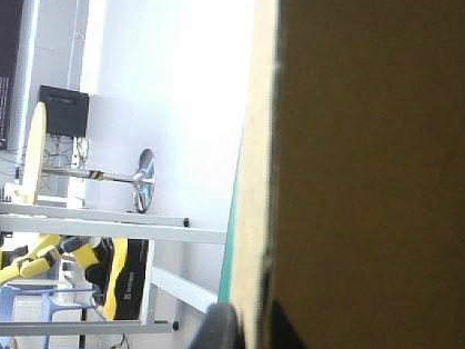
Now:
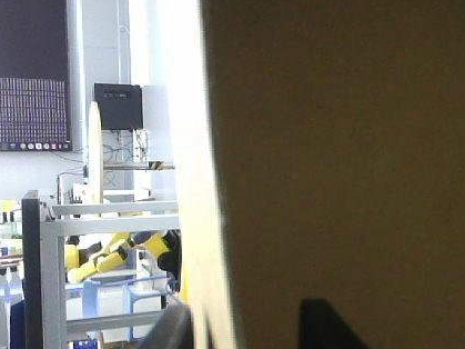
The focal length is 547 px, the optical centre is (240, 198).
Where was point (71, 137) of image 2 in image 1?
[7, 135]
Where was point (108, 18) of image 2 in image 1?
[64, 22]
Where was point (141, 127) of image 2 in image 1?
[83, 135]
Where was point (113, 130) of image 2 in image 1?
[53, 135]
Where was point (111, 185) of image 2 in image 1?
[46, 188]
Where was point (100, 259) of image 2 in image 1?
[25, 263]
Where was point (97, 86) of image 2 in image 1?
[43, 88]
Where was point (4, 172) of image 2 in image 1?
out of view
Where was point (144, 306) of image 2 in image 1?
[64, 317]
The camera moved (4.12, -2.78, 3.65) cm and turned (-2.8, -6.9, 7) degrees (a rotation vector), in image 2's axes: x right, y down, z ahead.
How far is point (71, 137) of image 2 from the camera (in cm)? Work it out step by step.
Match in image 1: (7, 135)
Lens distortion: small
With the camera's turn undone = (7, 135) rotated by (2.8, 6.9, -7) degrees = (73, 135)
Disparity in x = 73 - 71 = 2 px, too small to triangulate
Estimated depth ≈ 670.2 cm
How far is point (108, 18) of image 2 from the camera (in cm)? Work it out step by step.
Match in image 1: (64, 22)
Lens distortion: small
With the camera's turn undone = (64, 22) rotated by (2.8, 6.9, -7) degrees = (111, 17)
Disparity in x = 111 - 108 = 3 px, too small to triangulate
Estimated depth ≈ 680.0 cm
